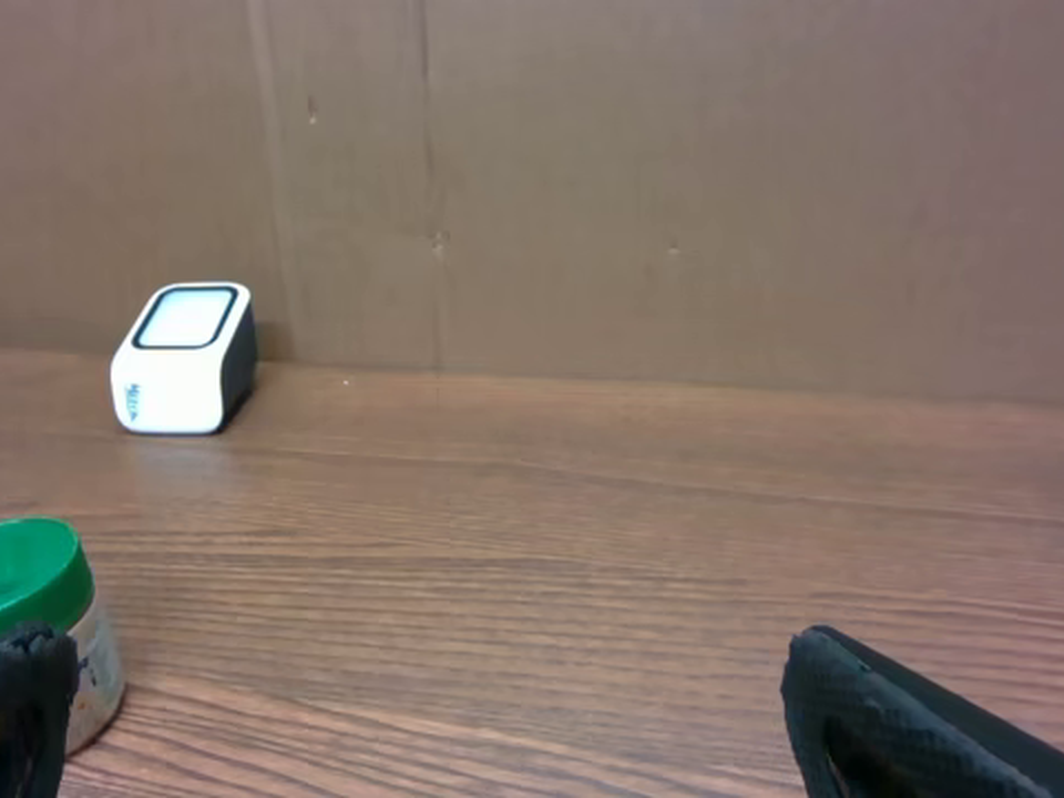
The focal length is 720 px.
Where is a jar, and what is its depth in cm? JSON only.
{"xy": [3, 577], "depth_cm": 27.9}
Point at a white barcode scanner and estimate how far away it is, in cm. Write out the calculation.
Pixel: (187, 357)
Opposite edges: (114, 357), (256, 357)
Size in pixels = 256 - 114 = 142 px
Actual size: about 11.1 cm
Distance from the camera = focal length * actual size / size in pixels = 720 * 11.1 / 142 = 56.3 cm
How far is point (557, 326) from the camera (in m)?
0.619
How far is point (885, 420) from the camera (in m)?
0.539
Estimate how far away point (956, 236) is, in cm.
51.5
